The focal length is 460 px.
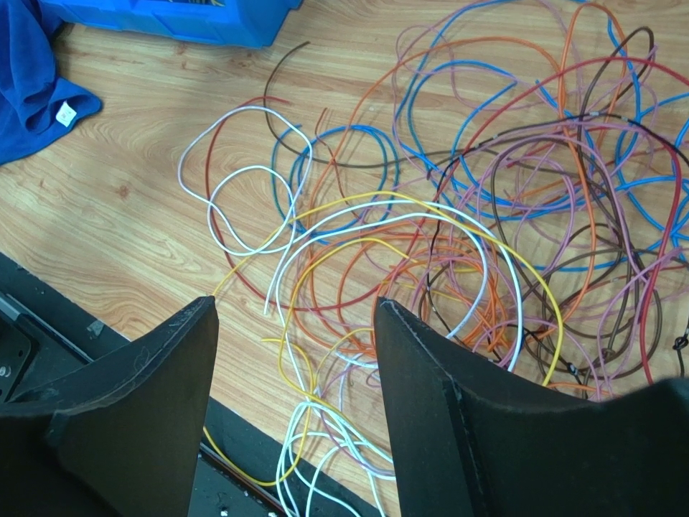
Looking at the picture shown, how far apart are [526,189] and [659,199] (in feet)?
0.226

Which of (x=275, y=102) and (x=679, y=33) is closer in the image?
(x=679, y=33)

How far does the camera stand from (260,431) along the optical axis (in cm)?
32.3

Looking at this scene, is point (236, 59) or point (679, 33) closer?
point (679, 33)

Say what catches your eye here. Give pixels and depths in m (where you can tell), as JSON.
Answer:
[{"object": "desk", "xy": [134, 205], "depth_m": 0.422}, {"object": "cables", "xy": [510, 205]}]

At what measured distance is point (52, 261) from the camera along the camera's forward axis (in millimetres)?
441

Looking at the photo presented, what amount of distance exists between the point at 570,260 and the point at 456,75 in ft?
0.539

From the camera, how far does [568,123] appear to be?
0.268m

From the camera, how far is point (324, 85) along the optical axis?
0.385 m

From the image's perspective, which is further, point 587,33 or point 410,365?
point 587,33

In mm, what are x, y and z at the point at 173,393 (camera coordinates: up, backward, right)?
(-29, -94, -36)

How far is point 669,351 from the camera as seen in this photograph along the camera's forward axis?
259 millimetres

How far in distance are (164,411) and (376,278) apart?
0.791 ft

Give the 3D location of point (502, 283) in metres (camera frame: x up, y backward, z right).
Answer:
(-0.015, -0.290, 0.094)

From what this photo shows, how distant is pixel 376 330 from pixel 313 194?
0.732 ft

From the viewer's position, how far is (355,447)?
0.284 meters

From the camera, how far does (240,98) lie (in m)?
0.414

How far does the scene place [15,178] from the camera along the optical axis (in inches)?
19.71
